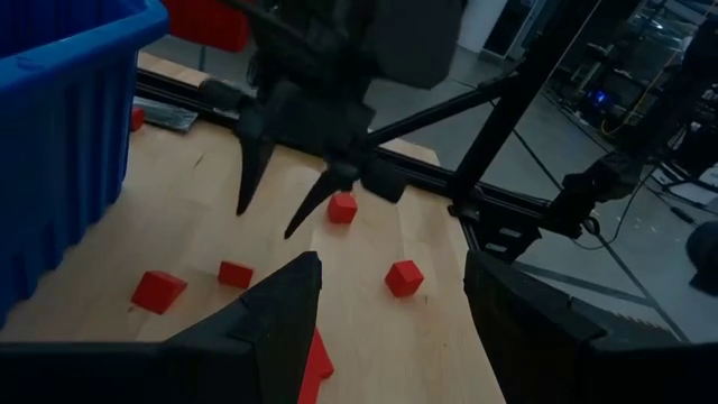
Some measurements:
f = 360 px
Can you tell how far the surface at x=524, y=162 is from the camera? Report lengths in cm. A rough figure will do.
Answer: The surface at x=524, y=162 sits about 328 cm away.
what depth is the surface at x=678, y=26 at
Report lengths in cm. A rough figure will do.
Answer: Looks like 438 cm.
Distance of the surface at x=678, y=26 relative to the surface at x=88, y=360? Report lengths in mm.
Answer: Close to 6236 mm.
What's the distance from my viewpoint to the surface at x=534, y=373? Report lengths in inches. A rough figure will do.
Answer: Estimated at 3 in.
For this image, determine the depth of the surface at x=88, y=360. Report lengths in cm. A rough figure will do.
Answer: 3 cm, roughly.
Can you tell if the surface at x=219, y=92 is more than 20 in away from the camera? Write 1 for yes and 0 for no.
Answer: 0
